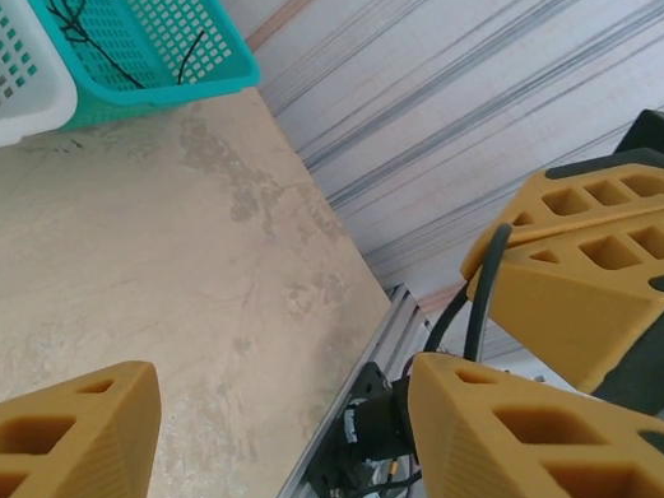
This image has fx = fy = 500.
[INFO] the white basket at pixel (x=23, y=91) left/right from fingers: 186mm left
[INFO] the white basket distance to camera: 359mm
